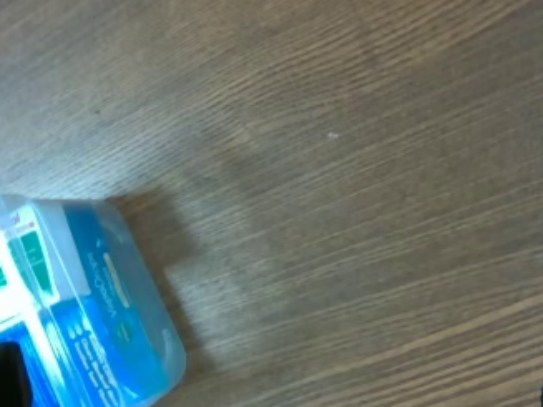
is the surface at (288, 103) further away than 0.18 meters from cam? yep
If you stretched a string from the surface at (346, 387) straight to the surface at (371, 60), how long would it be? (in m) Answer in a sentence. A string stretched from the surface at (346, 387) to the surface at (371, 60) would measure 0.164 meters.
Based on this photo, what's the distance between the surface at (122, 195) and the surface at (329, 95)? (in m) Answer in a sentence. A straight line from the surface at (122, 195) to the surface at (329, 95) would be 0.132 meters long.
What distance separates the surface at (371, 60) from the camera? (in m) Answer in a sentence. The range from the camera to the surface at (371, 60) is 0.261 meters.
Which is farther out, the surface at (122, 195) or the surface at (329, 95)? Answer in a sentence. Of the surface at (122, 195) and the surface at (329, 95), the camera is farther from the surface at (122, 195).
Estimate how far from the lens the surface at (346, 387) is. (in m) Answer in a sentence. From the look of it, the surface at (346, 387) is 0.274 meters from the camera.
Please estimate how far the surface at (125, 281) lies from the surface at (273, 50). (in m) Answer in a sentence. The real-world distance between the surface at (125, 281) and the surface at (273, 50) is approximately 0.141 meters.
